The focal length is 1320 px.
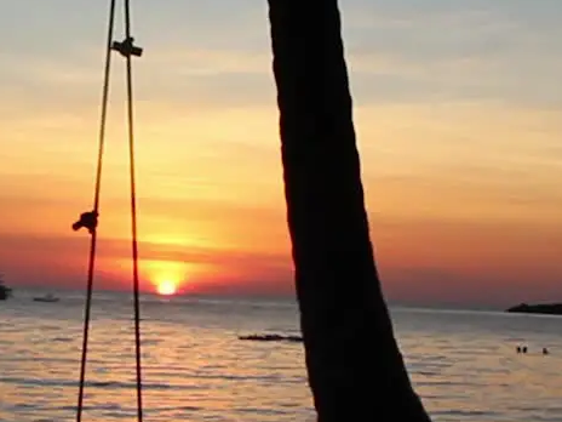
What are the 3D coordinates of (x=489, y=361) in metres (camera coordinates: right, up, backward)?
(10.70, -7.82, -69.57)

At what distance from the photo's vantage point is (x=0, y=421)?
90.6 feet

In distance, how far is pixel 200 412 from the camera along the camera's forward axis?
3283 centimetres

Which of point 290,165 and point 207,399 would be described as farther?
point 207,399

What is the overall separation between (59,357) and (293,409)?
23090 millimetres

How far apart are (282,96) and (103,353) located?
2343 inches

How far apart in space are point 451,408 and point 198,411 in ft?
26.5

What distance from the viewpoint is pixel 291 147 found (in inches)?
162

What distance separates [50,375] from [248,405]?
10628mm

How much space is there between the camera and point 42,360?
2085 inches

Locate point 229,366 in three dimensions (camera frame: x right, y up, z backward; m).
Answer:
(-2.21, -6.71, -56.73)

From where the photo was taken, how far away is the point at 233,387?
4379cm

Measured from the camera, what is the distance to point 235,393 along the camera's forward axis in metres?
40.9

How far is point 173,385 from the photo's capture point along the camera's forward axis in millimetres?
43662

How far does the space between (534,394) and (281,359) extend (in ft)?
72.2

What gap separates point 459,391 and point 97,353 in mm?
22710

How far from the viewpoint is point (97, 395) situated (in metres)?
38.1

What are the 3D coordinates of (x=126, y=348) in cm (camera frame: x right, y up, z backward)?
(-810, -724, -6881)

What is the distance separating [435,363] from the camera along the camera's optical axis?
6570 centimetres
